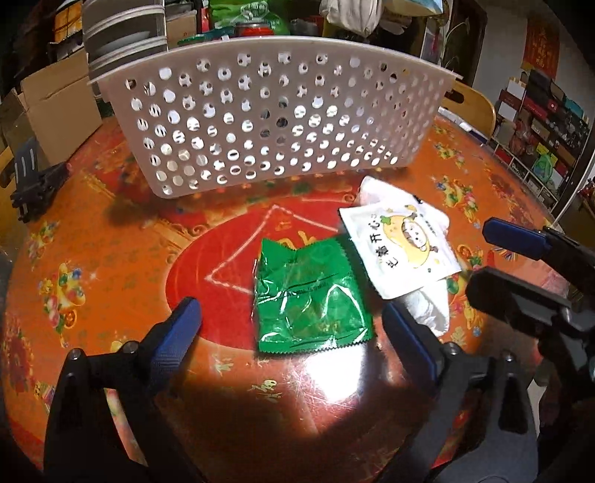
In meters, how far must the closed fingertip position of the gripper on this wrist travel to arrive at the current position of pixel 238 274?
0.038

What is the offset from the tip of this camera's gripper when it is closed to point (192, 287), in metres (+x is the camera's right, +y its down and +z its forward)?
(-0.064, -0.001, 0.006)

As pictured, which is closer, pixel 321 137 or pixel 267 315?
pixel 267 315

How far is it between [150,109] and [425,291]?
193mm

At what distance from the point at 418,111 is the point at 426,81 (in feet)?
0.102

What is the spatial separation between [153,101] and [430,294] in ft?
0.645

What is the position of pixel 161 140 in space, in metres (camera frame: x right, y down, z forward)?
(-0.087, -0.064, 0.128)

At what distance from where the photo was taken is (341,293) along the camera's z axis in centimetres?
12.0

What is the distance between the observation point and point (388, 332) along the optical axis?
0.337ft

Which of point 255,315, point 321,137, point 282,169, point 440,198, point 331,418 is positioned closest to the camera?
point 331,418

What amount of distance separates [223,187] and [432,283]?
0.546 feet

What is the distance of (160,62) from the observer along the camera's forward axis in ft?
0.276

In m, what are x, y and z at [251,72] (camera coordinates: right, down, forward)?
(-0.022, -0.094, 0.106)

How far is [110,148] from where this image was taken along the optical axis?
27.3cm

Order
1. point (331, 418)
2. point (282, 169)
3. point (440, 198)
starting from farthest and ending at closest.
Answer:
point (440, 198) > point (282, 169) > point (331, 418)

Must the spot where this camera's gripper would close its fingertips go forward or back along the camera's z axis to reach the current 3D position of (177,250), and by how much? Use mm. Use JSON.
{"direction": "forward", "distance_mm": 24}

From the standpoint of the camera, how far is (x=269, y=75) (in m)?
0.111

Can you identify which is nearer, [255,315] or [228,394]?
[228,394]

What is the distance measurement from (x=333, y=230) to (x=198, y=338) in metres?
0.120

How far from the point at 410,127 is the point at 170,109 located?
0.631ft

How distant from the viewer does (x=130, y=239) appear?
0.159 metres

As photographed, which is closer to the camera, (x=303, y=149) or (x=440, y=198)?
(x=303, y=149)

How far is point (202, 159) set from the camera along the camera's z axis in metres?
0.153

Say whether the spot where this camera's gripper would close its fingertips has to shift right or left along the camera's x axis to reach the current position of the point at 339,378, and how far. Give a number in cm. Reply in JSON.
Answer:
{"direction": "right", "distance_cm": 2.7}

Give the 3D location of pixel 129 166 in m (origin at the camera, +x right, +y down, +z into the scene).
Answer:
(-0.206, -0.087, 0.230)

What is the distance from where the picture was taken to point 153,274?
0.461ft

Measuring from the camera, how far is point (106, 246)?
5.99 inches
